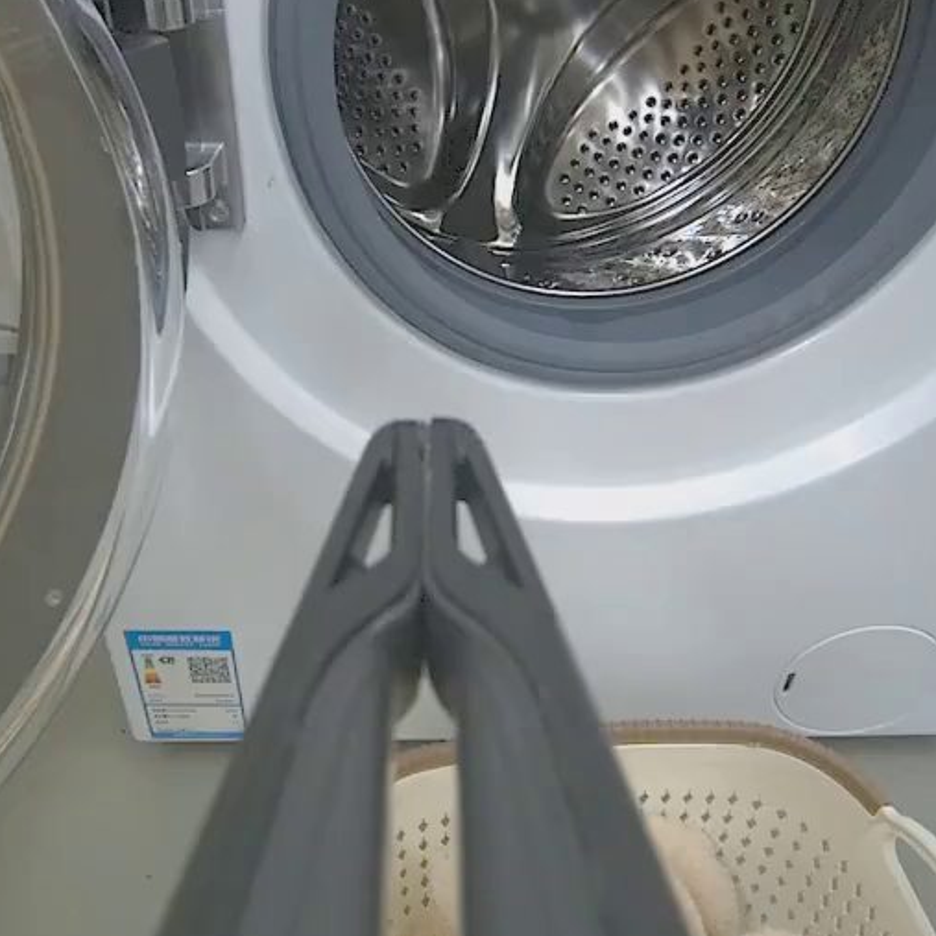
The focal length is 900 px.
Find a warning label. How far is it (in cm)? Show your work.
Position in the image: (183, 660)
Edges: (137, 684), (239, 684)
Size in the image = 239 − 137 = 102 px
Real size ≈ 6.7 cm
Distance from the camera = focal length × real size ÷ size in the image = 900 × 6.7 ÷ 102 = 59.1 cm
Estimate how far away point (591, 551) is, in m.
0.524
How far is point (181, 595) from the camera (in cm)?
54.4
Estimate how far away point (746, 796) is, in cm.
49.9
